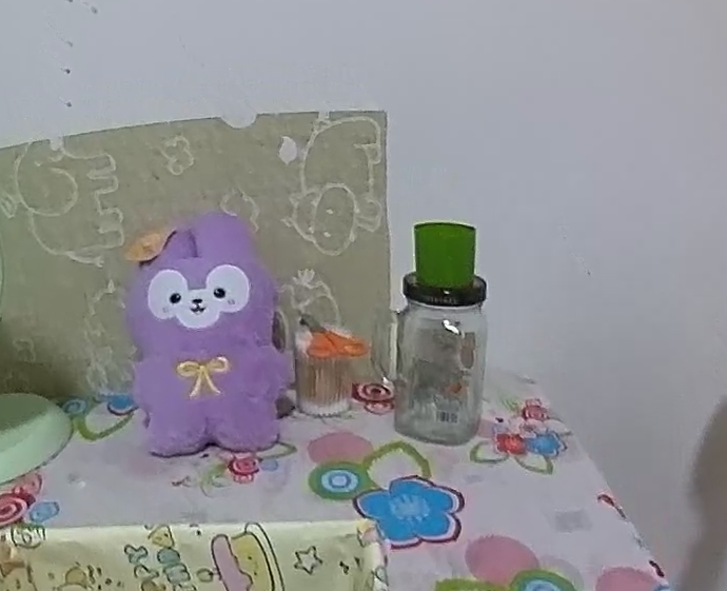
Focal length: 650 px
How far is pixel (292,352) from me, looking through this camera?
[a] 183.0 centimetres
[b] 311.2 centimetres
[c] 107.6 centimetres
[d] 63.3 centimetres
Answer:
[d] 63.3 centimetres
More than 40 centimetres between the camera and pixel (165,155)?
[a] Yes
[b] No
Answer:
[a] Yes
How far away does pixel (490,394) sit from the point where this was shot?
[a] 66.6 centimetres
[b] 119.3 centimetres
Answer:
[a] 66.6 centimetres
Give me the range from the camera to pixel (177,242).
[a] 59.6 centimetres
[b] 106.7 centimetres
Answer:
[a] 59.6 centimetres
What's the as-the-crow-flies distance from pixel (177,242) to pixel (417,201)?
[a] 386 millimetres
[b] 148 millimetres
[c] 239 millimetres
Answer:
[c] 239 millimetres
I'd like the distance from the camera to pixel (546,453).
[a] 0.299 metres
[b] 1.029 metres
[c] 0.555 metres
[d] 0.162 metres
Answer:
[c] 0.555 metres
